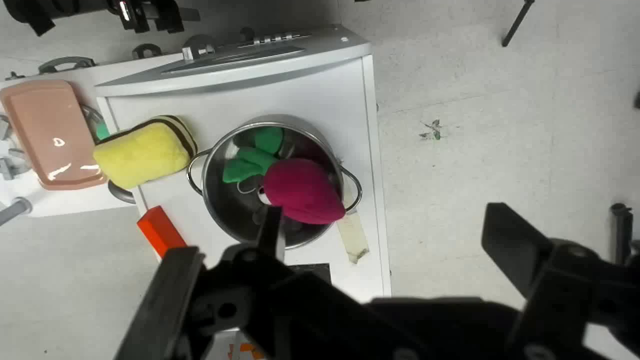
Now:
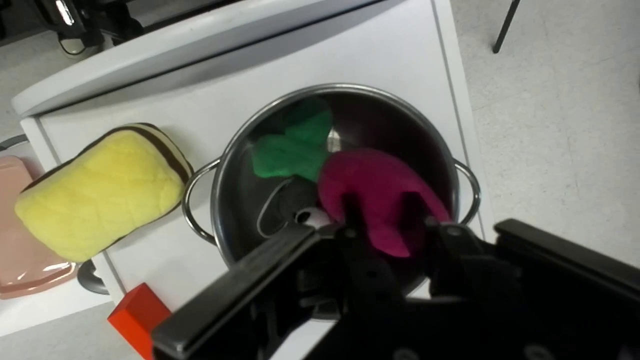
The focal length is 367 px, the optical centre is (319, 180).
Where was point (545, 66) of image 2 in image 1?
[548, 67]
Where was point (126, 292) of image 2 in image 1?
[148, 209]
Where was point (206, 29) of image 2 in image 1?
[211, 80]
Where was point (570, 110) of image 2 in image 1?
[561, 112]
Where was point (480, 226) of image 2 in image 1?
[374, 211]
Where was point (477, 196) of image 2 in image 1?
[357, 196]
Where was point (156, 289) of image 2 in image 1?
[166, 209]
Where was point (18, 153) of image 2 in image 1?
[67, 77]
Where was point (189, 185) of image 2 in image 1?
[192, 160]
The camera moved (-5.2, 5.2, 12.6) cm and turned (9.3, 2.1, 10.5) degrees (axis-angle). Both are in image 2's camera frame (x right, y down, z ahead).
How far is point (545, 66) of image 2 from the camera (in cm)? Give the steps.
In image 1: (548, 67)
Lens distortion: small
Corrected for the turn = (548, 67) rotated by (-9.3, -2.1, -10.5) degrees = (503, 95)
Disparity in x = 503 - 545 = -42 px
Pixels from centre = 503 - 319 = 184 px
Depth = (focal length × move right - pixels from centre × move ahead) / disparity = (367 × (-5.2) - 184 × 12.6) / (-42) = (-1908.4 - 2318.4) / (-42) = -4226.8 / (-42) = 100.6 cm
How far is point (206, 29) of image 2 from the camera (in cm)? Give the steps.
In image 1: (211, 80)
Lens distortion: small
Corrected for the turn = (211, 80) rotated by (-9.3, -2.1, -10.5) degrees = (188, 163)
Disparity in y = 163 - 29 = 134 px
Pixels from centre = 163 - 180 = -17 px
Depth = (focal length × move down - pixels from centre × move ahead) / disparity = (367 × 5.2 - (-17) × 12.6) / 134 = (1908.4 - (-214.2)) / 134 = 2122.6 / 134 = 15.8 cm
